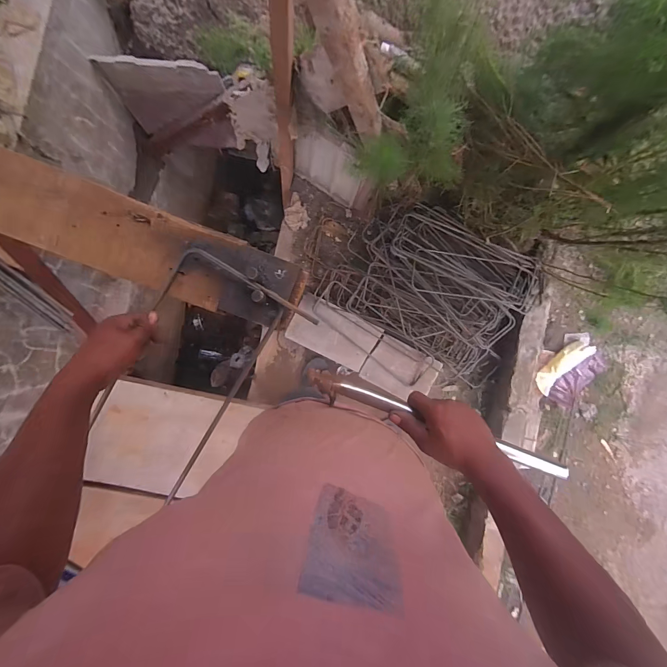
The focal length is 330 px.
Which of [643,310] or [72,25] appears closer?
[72,25]

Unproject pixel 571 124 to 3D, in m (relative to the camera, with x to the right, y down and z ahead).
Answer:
(0.521, -0.458, 0.709)

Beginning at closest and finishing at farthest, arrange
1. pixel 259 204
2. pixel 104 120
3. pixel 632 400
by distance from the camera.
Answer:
1. pixel 104 120
2. pixel 632 400
3. pixel 259 204

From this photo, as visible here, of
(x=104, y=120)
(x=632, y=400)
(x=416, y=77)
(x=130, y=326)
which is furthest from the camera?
(x=632, y=400)

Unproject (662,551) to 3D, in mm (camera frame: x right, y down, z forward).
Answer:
(1303, 860, 1286)

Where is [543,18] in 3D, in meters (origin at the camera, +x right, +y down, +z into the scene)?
(0.500, -0.749, 0.770)

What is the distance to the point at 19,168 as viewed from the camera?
17.49 inches

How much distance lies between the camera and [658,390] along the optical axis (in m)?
1.215

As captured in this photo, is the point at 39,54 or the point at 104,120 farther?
the point at 104,120

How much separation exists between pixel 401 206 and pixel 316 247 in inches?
15.45

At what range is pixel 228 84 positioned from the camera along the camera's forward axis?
1007 millimetres

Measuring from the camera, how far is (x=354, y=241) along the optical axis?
1264mm

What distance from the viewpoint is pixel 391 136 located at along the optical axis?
0.825 m

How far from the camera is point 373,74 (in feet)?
2.165

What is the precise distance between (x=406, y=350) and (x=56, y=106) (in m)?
1.329

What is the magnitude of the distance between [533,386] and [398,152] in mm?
981

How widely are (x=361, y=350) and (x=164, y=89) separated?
1.103 metres

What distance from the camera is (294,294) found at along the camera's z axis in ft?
1.552

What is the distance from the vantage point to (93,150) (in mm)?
1093

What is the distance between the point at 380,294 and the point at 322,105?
66.0cm

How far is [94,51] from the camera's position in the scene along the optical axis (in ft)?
3.263

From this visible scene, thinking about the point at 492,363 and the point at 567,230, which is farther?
the point at 492,363

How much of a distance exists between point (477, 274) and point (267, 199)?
1196mm
